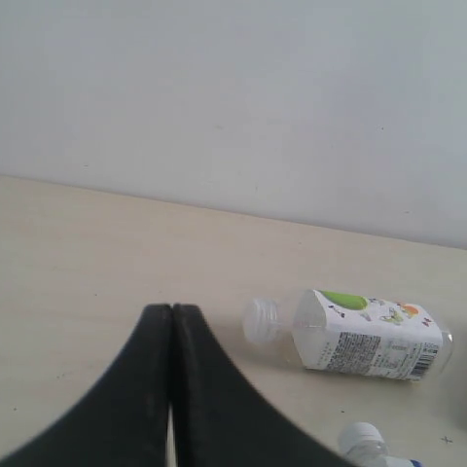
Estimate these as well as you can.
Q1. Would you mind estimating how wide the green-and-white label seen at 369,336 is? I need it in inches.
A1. Roughly 2.7 in

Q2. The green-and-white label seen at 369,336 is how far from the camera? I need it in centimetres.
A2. Roughly 41.5 cm

